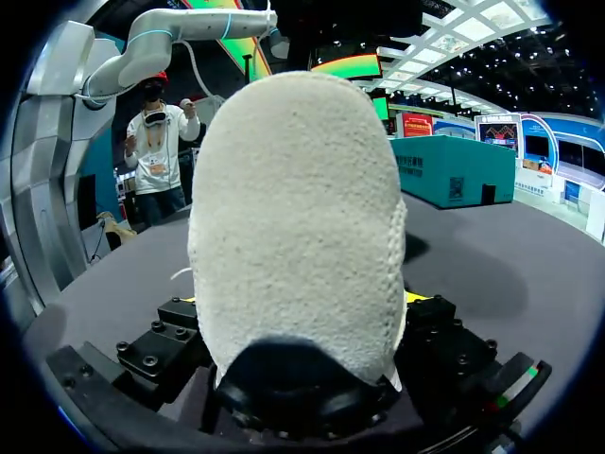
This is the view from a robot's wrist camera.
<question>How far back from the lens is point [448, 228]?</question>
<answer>~240 millimetres</answer>
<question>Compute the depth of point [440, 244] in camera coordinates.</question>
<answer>~201 millimetres</answer>
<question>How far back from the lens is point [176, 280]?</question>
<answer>~172 millimetres</answer>
